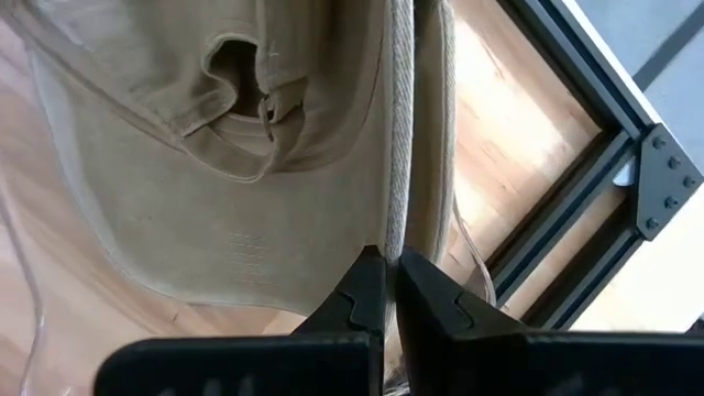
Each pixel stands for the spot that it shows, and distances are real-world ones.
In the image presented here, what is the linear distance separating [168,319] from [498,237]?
22.2 cm

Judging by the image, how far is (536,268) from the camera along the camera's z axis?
0.843 ft

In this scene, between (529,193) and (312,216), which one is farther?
(529,193)

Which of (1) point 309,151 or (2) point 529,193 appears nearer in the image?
(1) point 309,151

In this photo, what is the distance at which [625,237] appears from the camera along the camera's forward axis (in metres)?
0.250

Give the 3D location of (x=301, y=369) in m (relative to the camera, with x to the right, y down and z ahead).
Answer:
(-0.006, 0.017, 0.035)

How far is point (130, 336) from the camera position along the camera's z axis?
0.698 feet

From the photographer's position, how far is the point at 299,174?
0.155m

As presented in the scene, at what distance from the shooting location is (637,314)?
0.281 m

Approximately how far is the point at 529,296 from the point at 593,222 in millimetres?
71

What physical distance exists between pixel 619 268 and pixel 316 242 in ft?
0.757

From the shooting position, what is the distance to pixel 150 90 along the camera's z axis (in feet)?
0.541

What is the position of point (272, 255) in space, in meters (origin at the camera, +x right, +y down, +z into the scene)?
(-0.040, 0.027, 0.166)

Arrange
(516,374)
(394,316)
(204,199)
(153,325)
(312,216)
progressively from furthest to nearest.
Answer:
(153,325) → (204,199) → (312,216) → (394,316) → (516,374)

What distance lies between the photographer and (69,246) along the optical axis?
195 millimetres

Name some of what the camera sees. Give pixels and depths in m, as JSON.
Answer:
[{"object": "tan hat", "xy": [198, 165], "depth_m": 0.171}]

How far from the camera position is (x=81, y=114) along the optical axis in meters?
0.175

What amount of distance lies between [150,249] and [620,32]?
1446 mm
